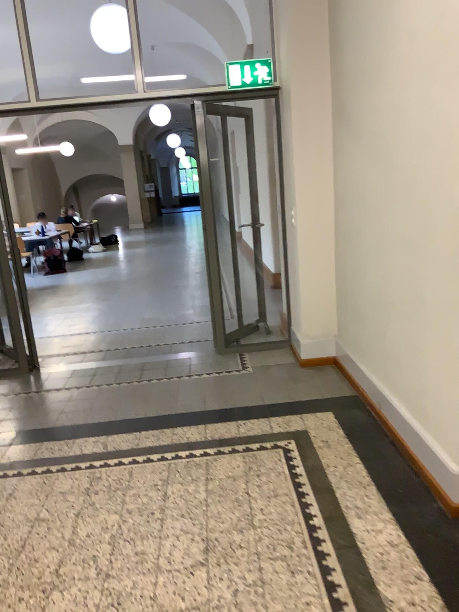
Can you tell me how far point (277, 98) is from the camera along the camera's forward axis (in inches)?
160

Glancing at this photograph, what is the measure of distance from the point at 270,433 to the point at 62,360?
91.0 inches

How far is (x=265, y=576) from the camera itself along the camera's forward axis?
193cm

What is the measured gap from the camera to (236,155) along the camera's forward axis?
4168 millimetres

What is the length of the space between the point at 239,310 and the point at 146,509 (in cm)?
265

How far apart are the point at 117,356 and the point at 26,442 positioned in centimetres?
151

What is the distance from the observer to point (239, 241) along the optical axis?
4.36 meters

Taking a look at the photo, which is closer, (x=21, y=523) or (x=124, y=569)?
(x=124, y=569)

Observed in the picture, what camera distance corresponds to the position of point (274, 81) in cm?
403

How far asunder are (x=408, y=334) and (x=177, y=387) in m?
1.87

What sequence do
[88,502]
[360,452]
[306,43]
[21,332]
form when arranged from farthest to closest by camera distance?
[21,332], [306,43], [360,452], [88,502]

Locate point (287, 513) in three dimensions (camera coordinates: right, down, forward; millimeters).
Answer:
(261, 957, 2266)

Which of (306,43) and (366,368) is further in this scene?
(306,43)

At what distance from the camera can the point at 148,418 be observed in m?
3.31

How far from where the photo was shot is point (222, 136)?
409cm

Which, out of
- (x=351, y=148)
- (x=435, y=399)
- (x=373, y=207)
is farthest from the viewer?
(x=351, y=148)

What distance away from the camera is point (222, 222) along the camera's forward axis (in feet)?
14.1

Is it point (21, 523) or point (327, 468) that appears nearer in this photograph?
point (21, 523)

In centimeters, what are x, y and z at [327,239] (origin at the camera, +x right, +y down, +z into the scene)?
(75, -46, 386)

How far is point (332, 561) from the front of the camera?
1963 millimetres

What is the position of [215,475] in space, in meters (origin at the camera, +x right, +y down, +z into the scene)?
(-0.07, 0.90, 2.61)

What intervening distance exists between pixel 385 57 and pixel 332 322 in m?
2.02

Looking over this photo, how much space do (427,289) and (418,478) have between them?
0.91 meters
